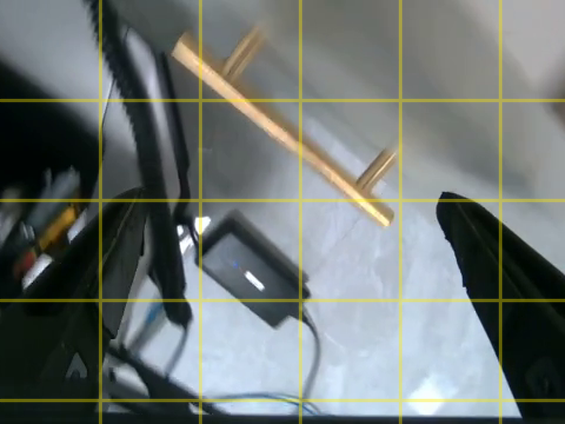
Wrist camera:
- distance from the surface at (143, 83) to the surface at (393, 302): 0.68 m
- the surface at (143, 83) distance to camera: 0.36 m
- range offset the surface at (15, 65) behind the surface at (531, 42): 0.05 m
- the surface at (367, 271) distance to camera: 0.80 m
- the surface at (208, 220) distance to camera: 0.71 m
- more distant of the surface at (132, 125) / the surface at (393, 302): The surface at (393, 302)
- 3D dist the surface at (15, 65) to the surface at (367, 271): 0.67 m
